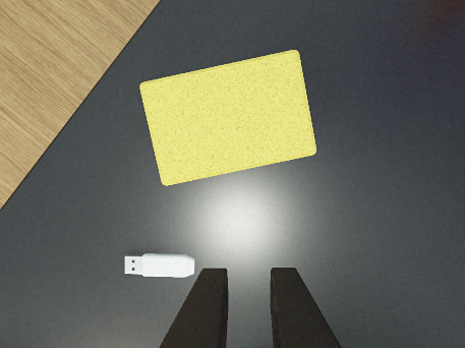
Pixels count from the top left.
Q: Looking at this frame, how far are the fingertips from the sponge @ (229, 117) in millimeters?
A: 135 mm, roughly.
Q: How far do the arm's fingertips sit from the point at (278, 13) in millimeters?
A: About 199 mm from the point at (278, 13).
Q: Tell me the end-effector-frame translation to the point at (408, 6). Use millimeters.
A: 100 mm to the right, 73 mm up and 189 mm forward, gripper frame.
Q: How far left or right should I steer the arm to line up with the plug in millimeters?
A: Looks like 56 mm to the left.
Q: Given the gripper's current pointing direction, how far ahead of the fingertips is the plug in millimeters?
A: 119 mm or so.
